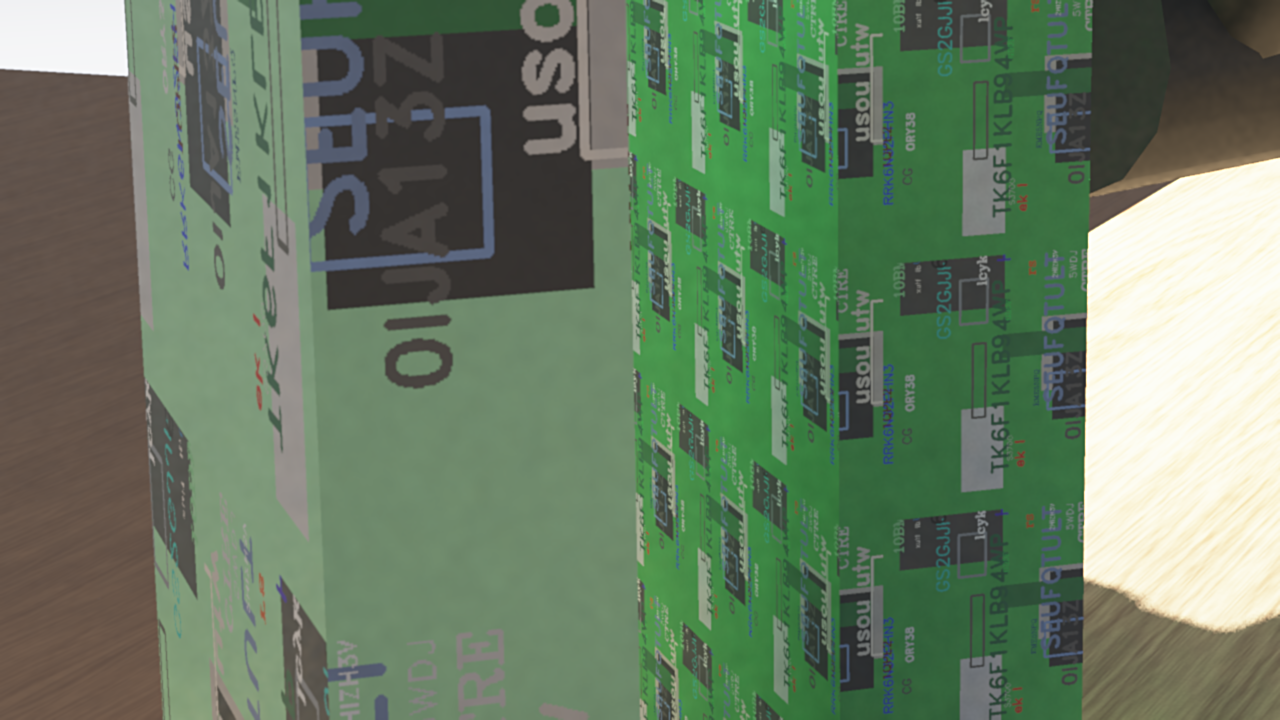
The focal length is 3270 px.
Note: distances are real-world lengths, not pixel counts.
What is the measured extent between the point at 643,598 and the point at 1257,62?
0.766 ft

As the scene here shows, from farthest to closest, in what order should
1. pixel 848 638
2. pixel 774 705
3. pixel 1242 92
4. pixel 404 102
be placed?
pixel 1242 92 > pixel 774 705 > pixel 848 638 > pixel 404 102

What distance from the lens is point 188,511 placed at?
662mm

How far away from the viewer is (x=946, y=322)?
2.128 feet

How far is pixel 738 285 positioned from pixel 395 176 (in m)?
0.20

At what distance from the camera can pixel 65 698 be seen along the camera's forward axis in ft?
9.27

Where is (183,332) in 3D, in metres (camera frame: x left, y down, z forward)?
(0.090, -0.005, 0.648)

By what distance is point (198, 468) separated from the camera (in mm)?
644

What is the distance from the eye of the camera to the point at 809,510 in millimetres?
668

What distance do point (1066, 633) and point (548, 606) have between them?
0.17m

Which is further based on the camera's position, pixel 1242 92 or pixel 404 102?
pixel 1242 92

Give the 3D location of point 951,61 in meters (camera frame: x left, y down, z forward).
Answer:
(-0.061, -0.058, 0.637)

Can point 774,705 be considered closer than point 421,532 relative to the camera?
No

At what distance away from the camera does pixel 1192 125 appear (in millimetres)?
874

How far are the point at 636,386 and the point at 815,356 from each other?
132mm

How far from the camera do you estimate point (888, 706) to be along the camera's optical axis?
66.4 cm

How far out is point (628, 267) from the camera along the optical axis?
0.53 metres

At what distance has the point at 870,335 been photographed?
644 millimetres

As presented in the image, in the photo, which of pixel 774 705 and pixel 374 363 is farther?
pixel 774 705

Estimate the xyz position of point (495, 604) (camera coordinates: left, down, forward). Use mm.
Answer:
(24, 40, 536)

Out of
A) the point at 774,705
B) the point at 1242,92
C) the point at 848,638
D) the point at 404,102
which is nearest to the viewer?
the point at 404,102

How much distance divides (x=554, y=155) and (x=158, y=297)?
17.8 centimetres

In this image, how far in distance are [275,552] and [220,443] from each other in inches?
2.09
